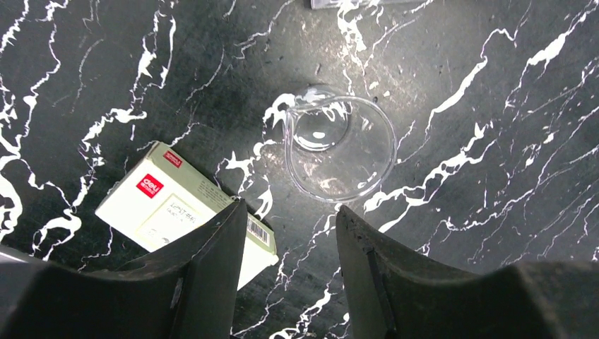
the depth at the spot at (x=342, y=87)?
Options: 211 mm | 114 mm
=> 211 mm
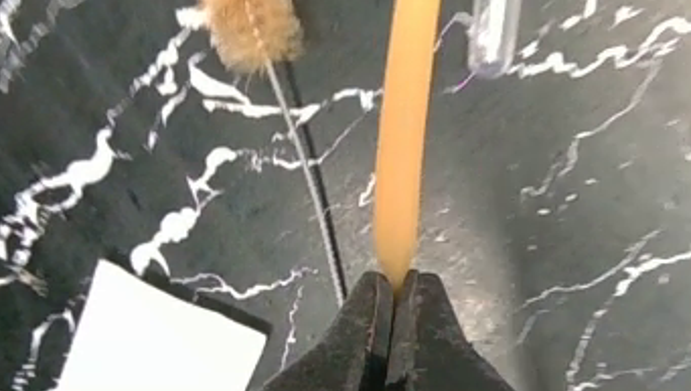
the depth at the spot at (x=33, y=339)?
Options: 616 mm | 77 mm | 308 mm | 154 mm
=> 308 mm
